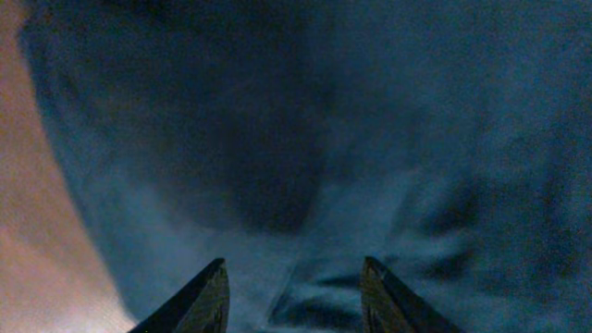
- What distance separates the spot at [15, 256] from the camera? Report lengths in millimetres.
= 217
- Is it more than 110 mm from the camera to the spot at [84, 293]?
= yes
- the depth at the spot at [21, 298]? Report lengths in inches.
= 8.6
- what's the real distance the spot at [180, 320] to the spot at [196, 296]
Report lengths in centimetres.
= 0.9
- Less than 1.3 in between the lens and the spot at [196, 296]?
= no
